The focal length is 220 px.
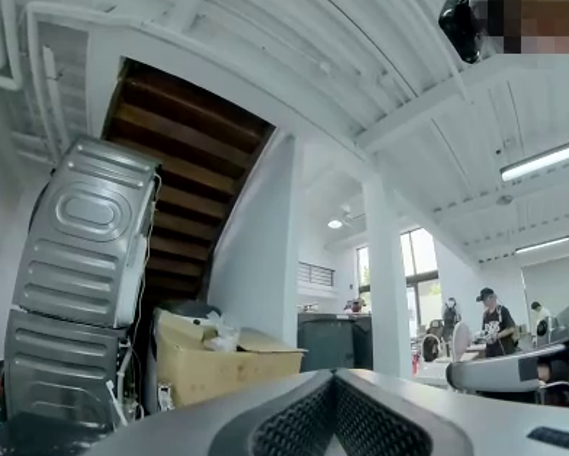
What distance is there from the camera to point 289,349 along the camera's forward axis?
874 mm

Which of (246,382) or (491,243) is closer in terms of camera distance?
(246,382)

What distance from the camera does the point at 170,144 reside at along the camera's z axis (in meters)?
1.730

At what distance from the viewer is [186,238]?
2.309 meters

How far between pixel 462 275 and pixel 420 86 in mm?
4591

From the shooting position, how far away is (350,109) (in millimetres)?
1733

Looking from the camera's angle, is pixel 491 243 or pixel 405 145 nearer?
pixel 405 145

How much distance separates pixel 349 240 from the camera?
4.249m

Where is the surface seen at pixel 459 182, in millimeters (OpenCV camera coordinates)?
(2101, -654, 2191)

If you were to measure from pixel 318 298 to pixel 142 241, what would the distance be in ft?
10.556

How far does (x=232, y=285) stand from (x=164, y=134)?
4.514 feet

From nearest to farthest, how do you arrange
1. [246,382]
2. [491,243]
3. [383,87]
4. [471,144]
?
1. [246,382]
2. [383,87]
3. [471,144]
4. [491,243]

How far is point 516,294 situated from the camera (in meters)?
3.415

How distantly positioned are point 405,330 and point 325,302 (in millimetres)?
2509

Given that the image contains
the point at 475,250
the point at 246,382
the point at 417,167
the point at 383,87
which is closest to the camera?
the point at 246,382

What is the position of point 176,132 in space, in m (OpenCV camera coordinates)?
(-0.858, -0.758, 1.675)

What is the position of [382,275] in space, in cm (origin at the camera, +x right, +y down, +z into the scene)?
(79.3, 37.3, 162.8)

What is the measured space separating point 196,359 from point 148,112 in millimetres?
1785

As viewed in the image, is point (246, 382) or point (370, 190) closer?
point (246, 382)

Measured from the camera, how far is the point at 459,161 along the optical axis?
6.315 ft

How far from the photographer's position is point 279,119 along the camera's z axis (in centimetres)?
163.1

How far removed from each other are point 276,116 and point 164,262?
1.854 meters

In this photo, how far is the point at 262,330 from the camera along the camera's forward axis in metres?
1.318
